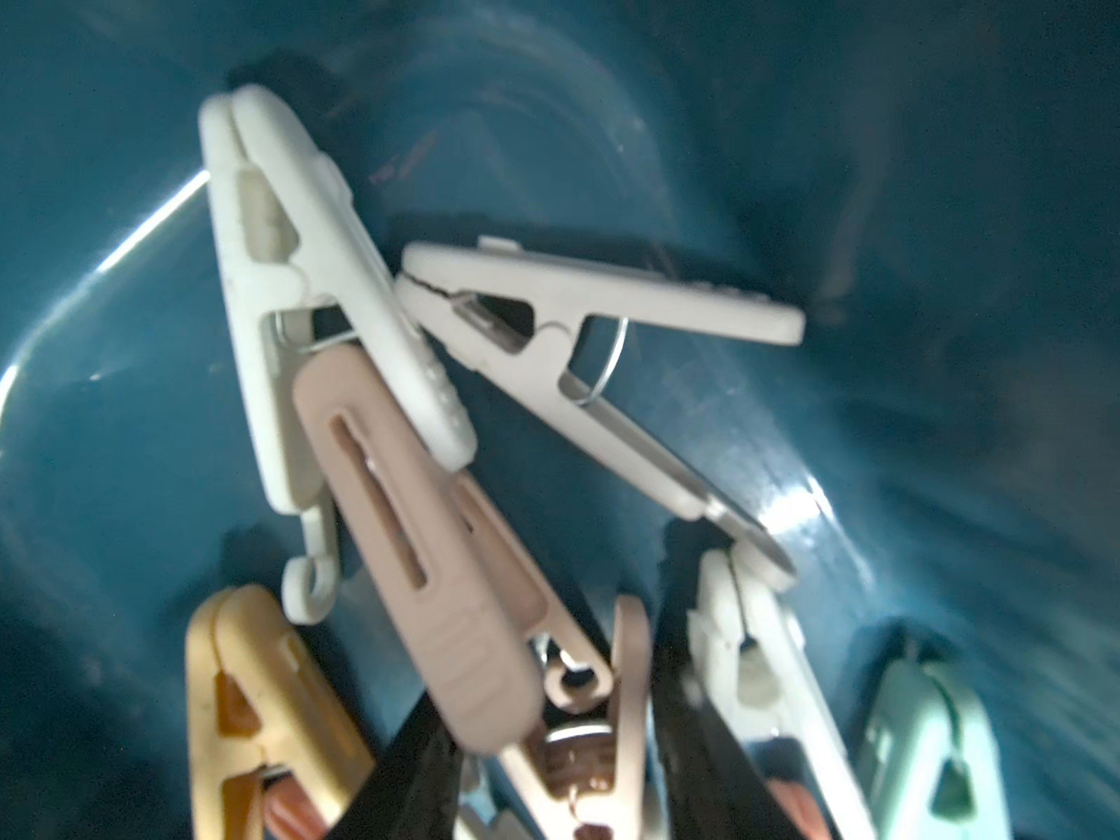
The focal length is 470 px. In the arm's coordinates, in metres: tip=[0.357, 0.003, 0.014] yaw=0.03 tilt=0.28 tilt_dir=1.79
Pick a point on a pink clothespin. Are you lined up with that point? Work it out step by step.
Pink clothespin: at (582, 771)
Going straight down, the gripper lands at: (551, 678)
Error right in the picture: about 0.007 m
Error up in the picture: about -0.011 m
Picture right, in the arm's axes = (cos(yaw), sin(yaw)) = (cos(0.03), sin(0.03)) = (1.000, 0.030)
Picture up, in the arm's axes = (-sin(yaw), cos(yaw)) = (-0.030, 1.000)
Move = error right * picture right + error up * picture up = 0.007 * (1.000, 0.030) + (-0.011) * (-0.030, 1.000) = (0.007, -0.011) m
Goal = tip + move = (0.357, 0.003) + (0.007, -0.011) = (0.364, -0.008) m
Distance to move = sqrt(0.007^2 + (-0.011)^2) = 0.013 m
Lined up (within 0.02 m)? 0.013 < 0.02, so yes
